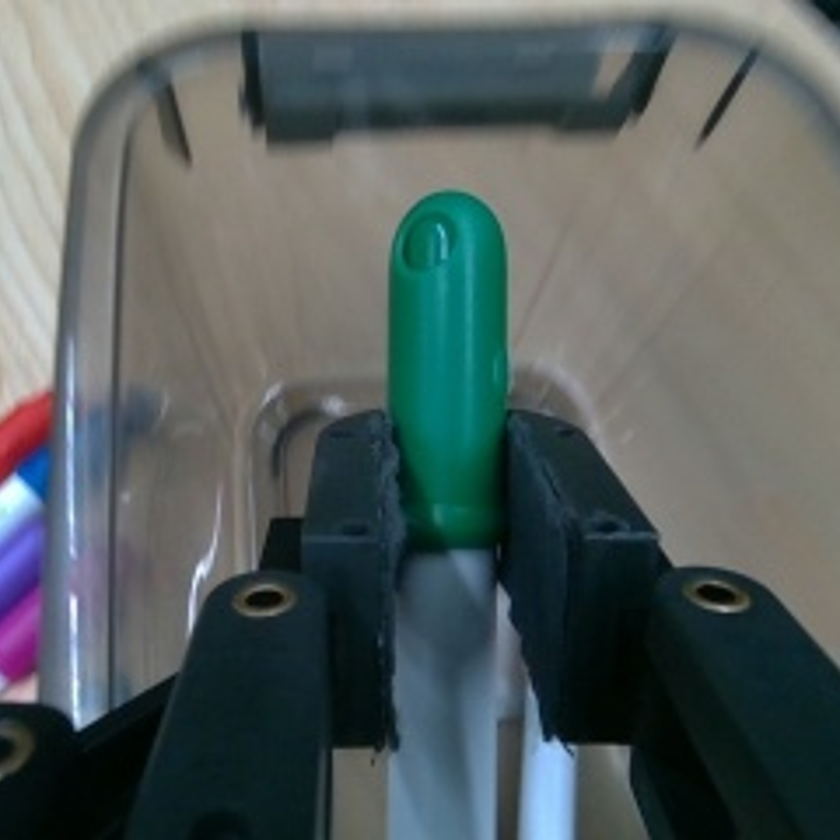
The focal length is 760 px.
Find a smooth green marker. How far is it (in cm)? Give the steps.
Pixel: (449, 351)
Endpoints: (449, 190), (449, 547)
Apparent span = 547 - 190 = 357 px
Actual span ≈ 5.0 cm
Depth = focal length · actual span / apparent span = 760 · 5.0 / 357 = 10.6 cm
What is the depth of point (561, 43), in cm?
17.4
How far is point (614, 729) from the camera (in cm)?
7.9
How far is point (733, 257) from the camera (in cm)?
19.7
